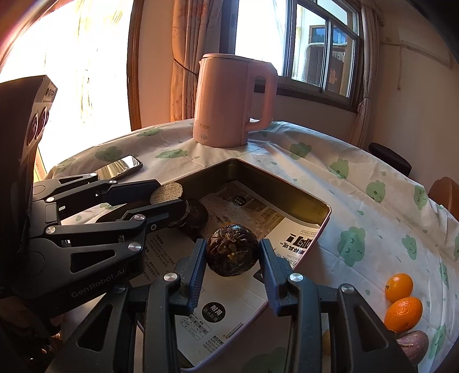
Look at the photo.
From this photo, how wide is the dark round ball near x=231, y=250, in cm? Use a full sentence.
To fit around the dark round ball near x=231, y=250, the fingers should spread 3 centimeters.

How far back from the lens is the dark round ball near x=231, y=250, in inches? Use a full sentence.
From where the picture was taken, the dark round ball near x=231, y=250 is about 4 inches away.

